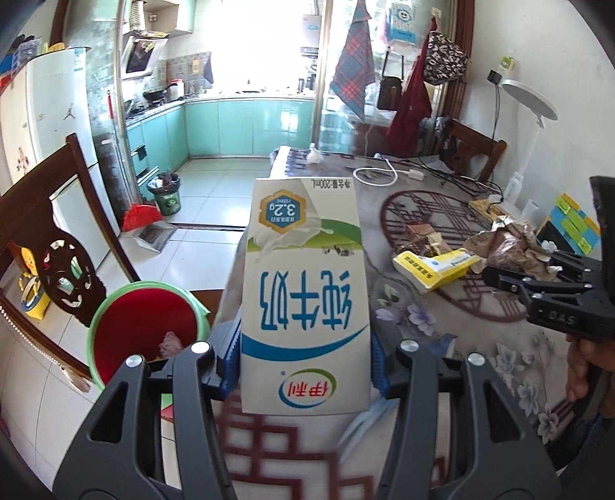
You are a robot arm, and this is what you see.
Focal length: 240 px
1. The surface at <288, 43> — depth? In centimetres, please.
roughly 210.7 centimetres
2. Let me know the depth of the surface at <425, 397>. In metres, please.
roughly 0.050 metres
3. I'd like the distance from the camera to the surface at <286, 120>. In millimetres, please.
roughly 2371 millimetres
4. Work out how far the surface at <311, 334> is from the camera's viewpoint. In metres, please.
roughly 0.086 metres
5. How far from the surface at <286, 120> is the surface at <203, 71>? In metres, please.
roughly 1.425 metres
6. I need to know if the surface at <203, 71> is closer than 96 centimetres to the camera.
nope
